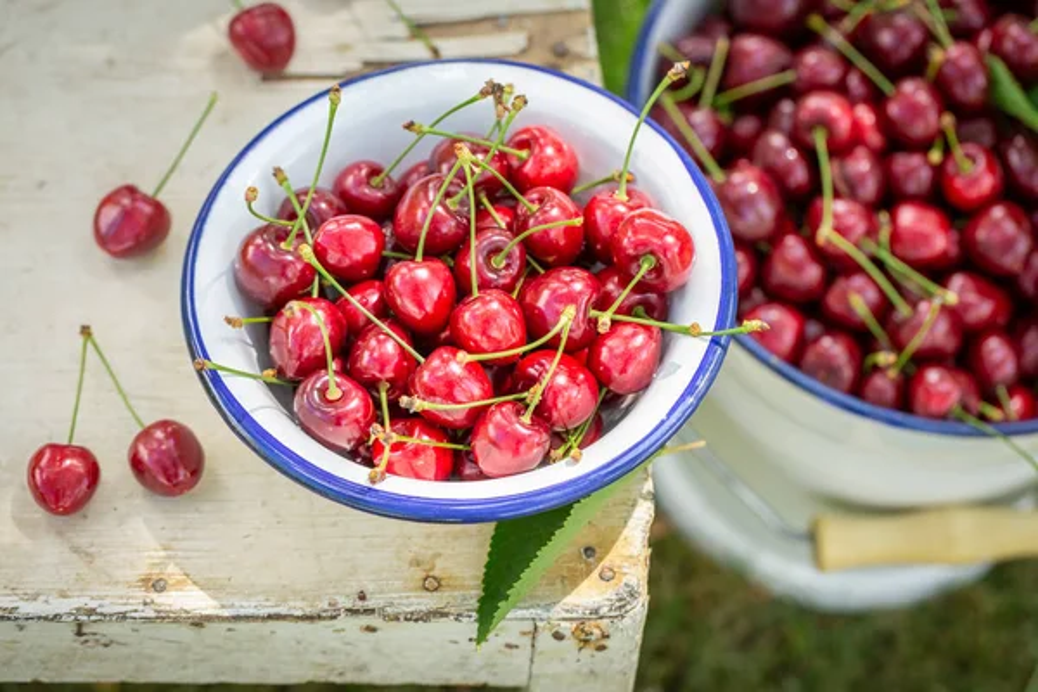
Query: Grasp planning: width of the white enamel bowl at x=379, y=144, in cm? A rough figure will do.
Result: 18 centimeters
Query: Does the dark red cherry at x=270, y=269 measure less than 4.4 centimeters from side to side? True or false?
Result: true
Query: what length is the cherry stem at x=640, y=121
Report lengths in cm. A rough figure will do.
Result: 5 centimeters
